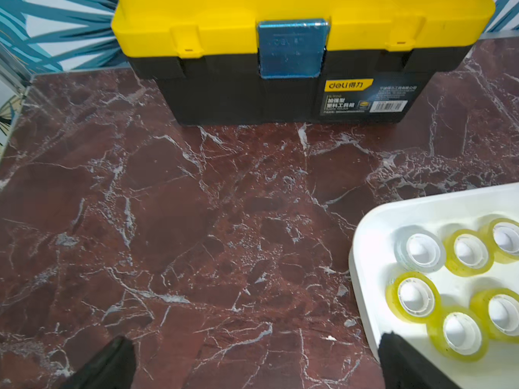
[INFO] the toolbox at pixel 254,46 gripper-relative location: 0.000 metres to the left / 0.100 metres up / 0.227 metres forward.
[INFO] fingertip-to-yellow tape roll at pixel 413,297 lateral offset: 0.175 metres to the right.
[INFO] end effector to the yellow tape roll at pixel 413,297 axial: 0.147 metres.
